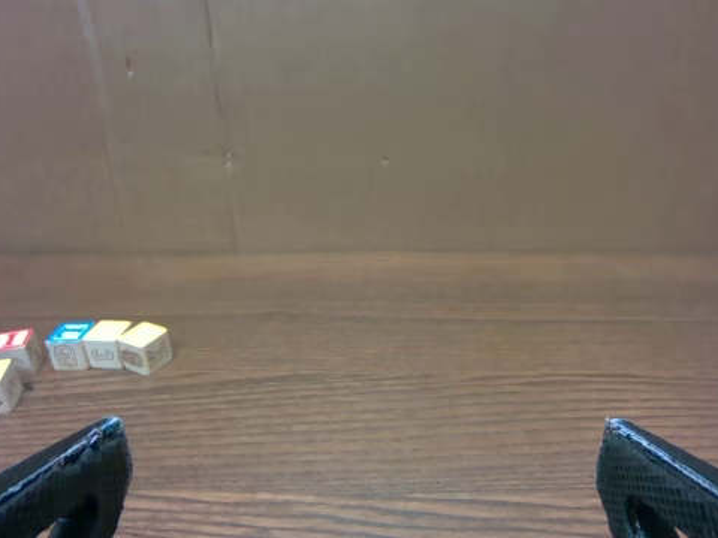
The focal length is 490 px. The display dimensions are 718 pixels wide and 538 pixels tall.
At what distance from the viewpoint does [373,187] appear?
0.594 m

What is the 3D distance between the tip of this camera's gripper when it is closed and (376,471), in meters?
0.239

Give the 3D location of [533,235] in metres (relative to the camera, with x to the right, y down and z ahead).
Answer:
(0.222, -0.043, 0.615)

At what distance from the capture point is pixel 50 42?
0.534 metres

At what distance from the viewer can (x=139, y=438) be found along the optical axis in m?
0.344

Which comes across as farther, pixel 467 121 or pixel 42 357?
pixel 467 121

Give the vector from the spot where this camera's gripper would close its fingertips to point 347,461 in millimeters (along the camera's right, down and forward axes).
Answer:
(-7, 93, 227)

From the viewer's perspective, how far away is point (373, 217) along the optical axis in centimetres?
61.1

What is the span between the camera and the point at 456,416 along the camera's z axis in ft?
1.172

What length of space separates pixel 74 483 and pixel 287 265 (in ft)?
1.728

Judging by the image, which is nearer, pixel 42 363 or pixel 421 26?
pixel 42 363

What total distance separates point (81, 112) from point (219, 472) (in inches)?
18.42

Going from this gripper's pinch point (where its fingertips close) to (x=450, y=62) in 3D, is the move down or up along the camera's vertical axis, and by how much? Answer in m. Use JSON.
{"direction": "up", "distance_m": 0.260}

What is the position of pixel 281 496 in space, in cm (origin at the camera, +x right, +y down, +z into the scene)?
(-4.7, 14.0, 29.8)

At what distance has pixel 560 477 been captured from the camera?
30.6 centimetres

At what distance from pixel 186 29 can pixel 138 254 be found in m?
0.287

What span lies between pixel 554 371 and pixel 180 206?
1.548ft

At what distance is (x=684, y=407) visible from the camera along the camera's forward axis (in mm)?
361

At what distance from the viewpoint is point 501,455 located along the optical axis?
324 mm

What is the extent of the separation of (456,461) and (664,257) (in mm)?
447

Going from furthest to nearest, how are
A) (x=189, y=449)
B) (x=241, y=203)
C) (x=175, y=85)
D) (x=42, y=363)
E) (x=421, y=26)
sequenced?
(x=241, y=203) → (x=175, y=85) → (x=421, y=26) → (x=42, y=363) → (x=189, y=449)

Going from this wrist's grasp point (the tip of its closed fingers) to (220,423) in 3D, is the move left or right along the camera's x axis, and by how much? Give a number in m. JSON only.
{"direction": "left", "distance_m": 0.101}

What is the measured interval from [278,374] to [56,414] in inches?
6.69

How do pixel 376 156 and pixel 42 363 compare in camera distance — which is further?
pixel 376 156

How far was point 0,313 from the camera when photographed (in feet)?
1.659

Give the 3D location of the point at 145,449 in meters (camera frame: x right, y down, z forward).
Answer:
(-0.147, 0.125, 0.335)

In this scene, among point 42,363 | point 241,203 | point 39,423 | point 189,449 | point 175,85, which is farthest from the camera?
point 241,203
